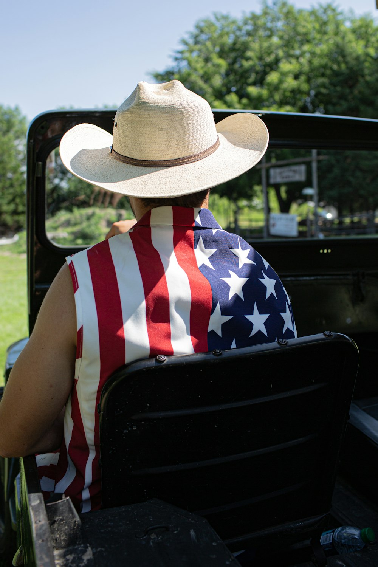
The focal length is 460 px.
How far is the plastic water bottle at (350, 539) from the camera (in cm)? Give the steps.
Endpoints: (320, 543), (374, 534)
Real size ~ 19.7 cm
Size in the image = sqrt((374 - 320)**2 + (543 - 534)**2) = 55 px
Distance from the camera = focal length * real size / size in the image = 460 * 19.7 / 55 = 164.8 cm
